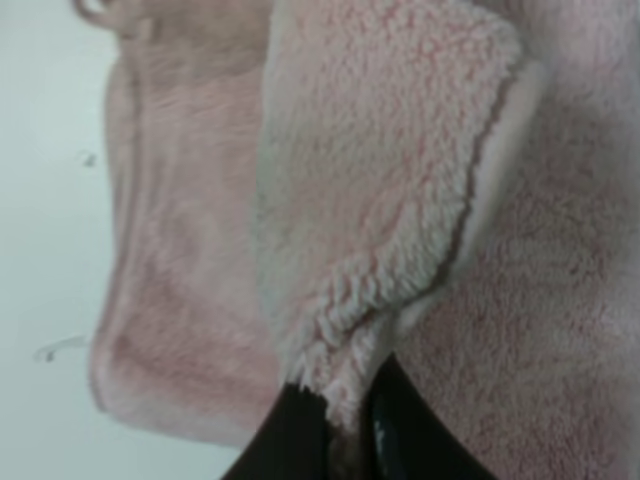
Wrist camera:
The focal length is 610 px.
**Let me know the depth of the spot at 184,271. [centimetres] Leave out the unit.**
23.2

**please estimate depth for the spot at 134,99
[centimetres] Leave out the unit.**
24.1

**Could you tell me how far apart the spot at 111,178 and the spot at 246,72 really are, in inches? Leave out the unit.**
2.8

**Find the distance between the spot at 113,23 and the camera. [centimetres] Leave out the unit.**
24.5

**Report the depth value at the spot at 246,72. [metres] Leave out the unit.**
0.235

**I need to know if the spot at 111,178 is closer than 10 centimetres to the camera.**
No

